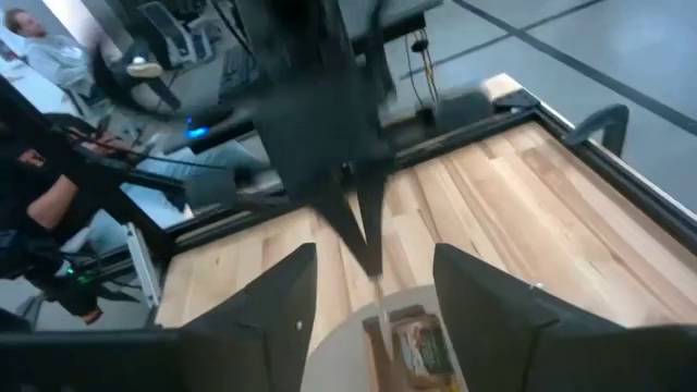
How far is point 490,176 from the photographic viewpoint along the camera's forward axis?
55.6 cm

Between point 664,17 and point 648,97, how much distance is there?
85.1 cm

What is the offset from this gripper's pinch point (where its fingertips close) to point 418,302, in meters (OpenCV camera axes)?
(0.083, 0.114, 0.339)

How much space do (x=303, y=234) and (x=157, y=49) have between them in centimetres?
374.3

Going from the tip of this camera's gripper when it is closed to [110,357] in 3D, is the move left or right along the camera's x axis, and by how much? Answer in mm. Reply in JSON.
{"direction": "left", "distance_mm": 34}

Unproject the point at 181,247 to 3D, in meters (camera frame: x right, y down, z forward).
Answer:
(-0.318, 0.097, 0.681)

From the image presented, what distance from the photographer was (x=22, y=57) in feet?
9.622

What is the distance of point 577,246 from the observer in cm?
43.0

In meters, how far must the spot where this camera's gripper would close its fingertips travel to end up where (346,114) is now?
0.077

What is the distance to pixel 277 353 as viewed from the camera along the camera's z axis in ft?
0.204

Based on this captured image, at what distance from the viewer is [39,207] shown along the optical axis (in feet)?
3.946

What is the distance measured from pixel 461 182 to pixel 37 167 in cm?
144.7

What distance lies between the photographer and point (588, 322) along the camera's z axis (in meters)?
0.062

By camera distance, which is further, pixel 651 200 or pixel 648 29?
pixel 648 29

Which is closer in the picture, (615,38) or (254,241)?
(254,241)

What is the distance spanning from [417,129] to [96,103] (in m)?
3.818

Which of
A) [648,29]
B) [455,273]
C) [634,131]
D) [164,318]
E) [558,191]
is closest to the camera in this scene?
[455,273]

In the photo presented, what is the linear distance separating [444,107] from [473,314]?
0.137 meters

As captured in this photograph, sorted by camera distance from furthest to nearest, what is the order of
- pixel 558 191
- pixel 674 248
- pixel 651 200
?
pixel 558 191 → pixel 651 200 → pixel 674 248

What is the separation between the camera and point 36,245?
25.86 inches

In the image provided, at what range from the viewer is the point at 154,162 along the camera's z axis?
24.79 inches

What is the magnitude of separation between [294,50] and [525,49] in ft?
8.920

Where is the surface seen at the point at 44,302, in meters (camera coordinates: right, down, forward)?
(-1.845, 0.640, 2.140)

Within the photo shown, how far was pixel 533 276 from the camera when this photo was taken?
424 millimetres

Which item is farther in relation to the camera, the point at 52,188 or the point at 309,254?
the point at 52,188

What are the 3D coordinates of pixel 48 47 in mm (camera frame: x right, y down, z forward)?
(-2497, -1266, 2941)

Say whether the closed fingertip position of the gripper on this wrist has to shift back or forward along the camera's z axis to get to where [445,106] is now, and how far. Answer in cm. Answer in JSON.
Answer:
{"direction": "forward", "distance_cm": 8.3}
